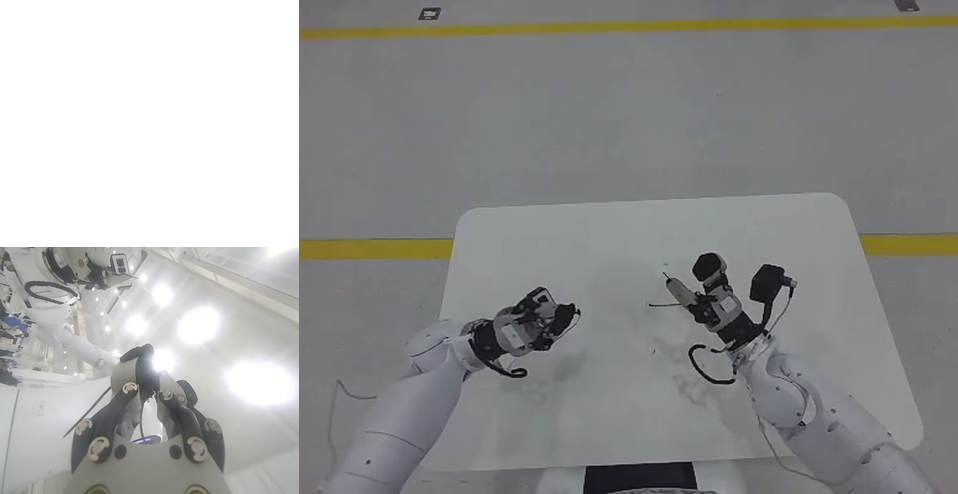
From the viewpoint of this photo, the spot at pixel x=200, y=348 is 15.3 ft away.
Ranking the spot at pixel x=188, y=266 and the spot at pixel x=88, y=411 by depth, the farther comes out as the spot at pixel x=188, y=266.
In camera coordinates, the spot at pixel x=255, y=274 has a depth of 12.0 ft.
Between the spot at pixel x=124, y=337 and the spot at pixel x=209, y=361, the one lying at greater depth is the spot at pixel x=124, y=337.
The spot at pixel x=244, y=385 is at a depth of 13.9 ft.
